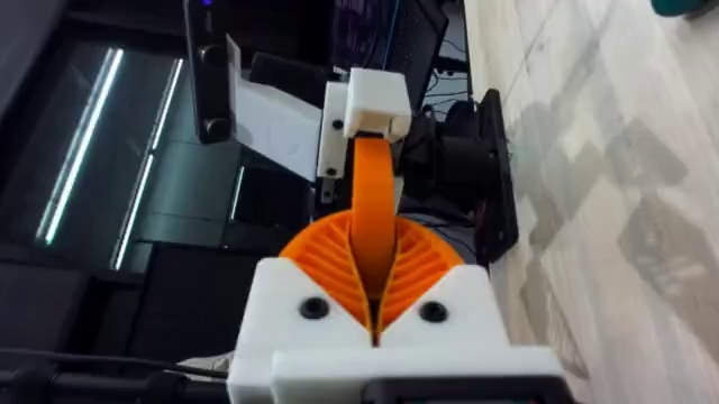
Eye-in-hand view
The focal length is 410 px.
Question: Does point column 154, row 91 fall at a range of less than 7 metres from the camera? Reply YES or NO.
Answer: YES.

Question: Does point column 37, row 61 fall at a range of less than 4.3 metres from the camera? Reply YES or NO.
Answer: YES.

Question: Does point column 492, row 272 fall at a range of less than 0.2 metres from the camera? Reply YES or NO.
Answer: NO.

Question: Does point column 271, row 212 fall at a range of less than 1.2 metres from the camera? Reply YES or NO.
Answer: NO.

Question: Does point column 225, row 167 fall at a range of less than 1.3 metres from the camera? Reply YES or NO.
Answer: NO.

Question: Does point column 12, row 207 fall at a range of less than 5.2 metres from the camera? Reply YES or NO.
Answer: YES.

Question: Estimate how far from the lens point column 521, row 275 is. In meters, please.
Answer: 0.38

